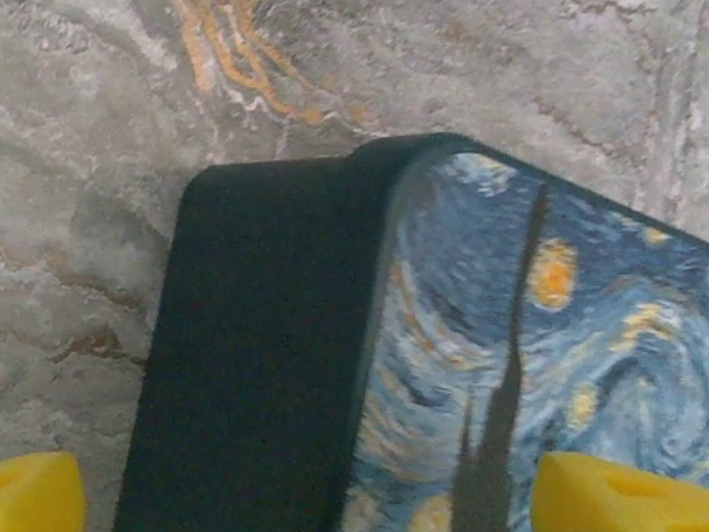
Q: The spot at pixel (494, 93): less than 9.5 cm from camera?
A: Nope
